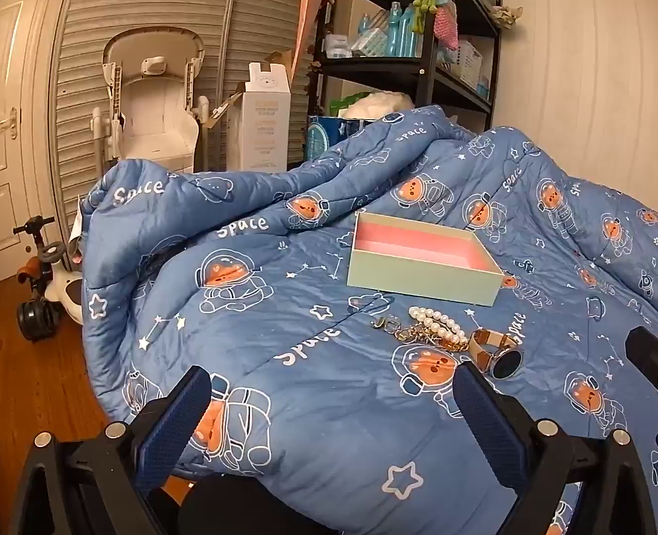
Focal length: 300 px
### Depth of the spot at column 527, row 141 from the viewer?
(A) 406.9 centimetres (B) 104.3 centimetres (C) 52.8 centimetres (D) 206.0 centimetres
C

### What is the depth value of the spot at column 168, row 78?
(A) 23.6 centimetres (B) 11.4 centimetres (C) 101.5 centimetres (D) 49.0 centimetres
C

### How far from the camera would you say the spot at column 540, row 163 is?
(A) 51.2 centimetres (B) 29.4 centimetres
A

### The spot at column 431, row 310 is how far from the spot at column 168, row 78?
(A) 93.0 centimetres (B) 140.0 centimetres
B

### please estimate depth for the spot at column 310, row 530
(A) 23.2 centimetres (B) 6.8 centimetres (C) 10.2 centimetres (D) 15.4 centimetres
D

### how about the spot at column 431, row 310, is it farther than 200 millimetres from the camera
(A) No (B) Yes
B

